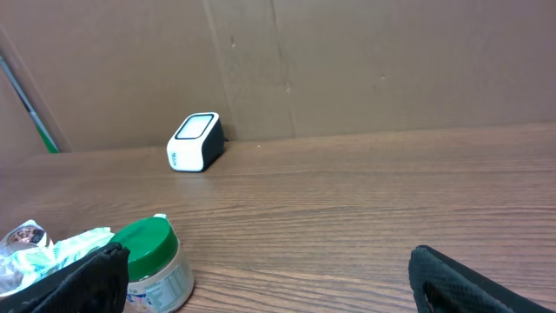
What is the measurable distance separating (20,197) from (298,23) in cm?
72.0

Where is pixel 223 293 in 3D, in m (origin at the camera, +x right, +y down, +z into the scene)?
(-0.056, 0.150, 0.305)

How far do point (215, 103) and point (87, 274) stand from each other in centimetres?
62.3

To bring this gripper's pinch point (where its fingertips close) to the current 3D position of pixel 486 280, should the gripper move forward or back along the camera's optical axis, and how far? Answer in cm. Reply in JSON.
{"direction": "back", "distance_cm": 2.6}

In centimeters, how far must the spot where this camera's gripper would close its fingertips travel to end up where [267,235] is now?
28.9

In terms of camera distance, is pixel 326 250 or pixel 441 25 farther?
pixel 441 25

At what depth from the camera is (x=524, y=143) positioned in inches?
18.04

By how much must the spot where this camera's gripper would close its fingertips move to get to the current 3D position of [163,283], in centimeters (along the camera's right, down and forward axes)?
(-10.7, 8.7, 17.4)

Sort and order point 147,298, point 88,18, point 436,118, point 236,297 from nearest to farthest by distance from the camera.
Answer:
point 147,298 → point 236,297 → point 436,118 → point 88,18

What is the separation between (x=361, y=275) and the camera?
0.963 ft

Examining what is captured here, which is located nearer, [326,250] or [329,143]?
[326,250]

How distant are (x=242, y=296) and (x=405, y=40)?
48.8cm

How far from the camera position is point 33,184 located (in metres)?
0.69

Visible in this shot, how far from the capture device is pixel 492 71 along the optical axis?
0.49 m

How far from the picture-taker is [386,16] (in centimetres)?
49.0

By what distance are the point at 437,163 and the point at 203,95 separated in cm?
50.8

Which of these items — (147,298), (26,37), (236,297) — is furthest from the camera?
(26,37)

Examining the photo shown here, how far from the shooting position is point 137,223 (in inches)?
11.97

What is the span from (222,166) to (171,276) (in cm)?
32.7

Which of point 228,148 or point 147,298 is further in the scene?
point 228,148

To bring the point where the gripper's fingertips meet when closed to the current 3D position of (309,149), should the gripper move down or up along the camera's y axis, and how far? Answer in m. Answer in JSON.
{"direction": "up", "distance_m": 0.048}

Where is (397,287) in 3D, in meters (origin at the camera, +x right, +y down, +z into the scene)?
(0.120, 0.129, 0.274)

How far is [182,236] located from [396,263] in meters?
0.28

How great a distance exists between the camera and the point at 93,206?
1.750 ft

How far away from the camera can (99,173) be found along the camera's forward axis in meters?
0.68

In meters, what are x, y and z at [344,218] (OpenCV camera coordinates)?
(0.092, 0.085, 0.377)

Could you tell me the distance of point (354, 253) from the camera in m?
0.32
